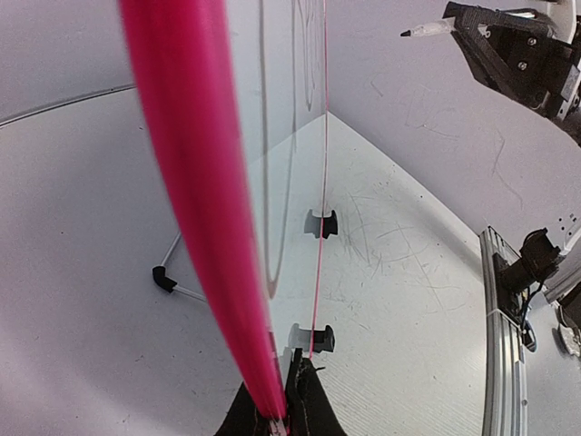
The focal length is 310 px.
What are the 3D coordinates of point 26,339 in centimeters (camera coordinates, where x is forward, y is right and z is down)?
(15.9, -18.7, 9.3)

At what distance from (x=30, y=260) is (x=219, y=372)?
0.185 metres

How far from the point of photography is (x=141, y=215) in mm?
288

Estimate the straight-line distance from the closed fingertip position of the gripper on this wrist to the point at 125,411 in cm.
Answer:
15.7

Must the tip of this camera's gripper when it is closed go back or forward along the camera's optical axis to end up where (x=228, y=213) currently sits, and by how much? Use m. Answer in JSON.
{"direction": "back", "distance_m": 0.053}

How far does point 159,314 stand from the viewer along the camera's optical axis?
0.229 m

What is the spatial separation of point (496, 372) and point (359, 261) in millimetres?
290

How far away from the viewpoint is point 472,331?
0.402 meters

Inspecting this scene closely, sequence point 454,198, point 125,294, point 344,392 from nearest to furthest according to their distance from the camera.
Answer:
point 125,294 → point 344,392 → point 454,198

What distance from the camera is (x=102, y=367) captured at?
0.178 metres

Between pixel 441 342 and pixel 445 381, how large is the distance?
0.190 feet

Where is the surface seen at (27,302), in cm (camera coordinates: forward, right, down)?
(17.6, -19.8, 7.0)

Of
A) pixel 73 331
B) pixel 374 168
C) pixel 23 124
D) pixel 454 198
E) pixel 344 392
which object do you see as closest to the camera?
pixel 73 331

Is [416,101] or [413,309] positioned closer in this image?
[413,309]

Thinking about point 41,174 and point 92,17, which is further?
point 92,17

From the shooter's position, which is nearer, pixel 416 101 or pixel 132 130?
pixel 132 130

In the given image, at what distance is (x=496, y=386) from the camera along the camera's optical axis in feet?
1.078

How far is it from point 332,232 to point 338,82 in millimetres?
475

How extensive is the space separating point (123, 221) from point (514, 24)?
366 mm

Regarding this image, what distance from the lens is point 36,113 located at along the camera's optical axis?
1.014ft

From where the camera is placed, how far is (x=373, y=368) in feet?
0.933

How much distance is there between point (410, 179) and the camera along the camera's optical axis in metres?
0.687

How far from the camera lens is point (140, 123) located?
0.385 meters

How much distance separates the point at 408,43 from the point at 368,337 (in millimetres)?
614

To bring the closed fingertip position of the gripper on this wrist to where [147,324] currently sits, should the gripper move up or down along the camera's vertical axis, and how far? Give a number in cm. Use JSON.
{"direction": "down", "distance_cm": 3.7}

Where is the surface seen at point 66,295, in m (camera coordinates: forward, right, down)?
(0.198, -0.171, 0.066)

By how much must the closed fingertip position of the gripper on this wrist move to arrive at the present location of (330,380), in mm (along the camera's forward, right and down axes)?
(163, 44, 104)
